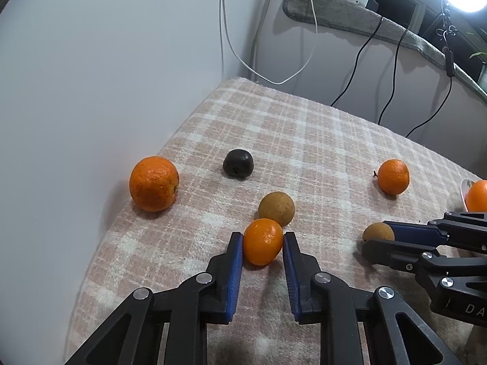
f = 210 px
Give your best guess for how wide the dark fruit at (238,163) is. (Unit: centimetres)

2.5 centimetres

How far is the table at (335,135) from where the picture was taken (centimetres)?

Looks like 24.3 centimetres.

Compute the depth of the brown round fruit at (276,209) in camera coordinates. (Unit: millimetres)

Around 138 millimetres.

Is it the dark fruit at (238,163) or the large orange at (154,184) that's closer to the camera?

Closer: the large orange

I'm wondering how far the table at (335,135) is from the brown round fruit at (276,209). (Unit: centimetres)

Approximately 15.3 centimetres.

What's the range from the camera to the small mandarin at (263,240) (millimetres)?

118 millimetres, roughly.

